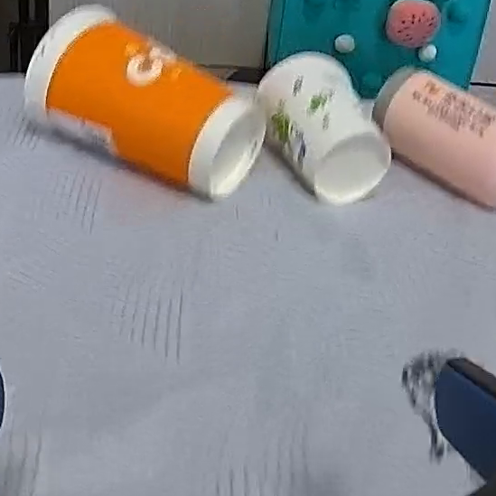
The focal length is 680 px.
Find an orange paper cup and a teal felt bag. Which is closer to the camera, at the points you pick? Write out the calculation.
Orange paper cup: pixel (111, 87), depth ≈ 39.2 cm
Teal felt bag: pixel (382, 13), depth ≈ 86.2 cm
Depths: 39.2 < 86.2
Closer to the camera: orange paper cup
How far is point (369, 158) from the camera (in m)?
0.40
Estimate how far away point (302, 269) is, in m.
0.35
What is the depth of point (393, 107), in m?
0.45
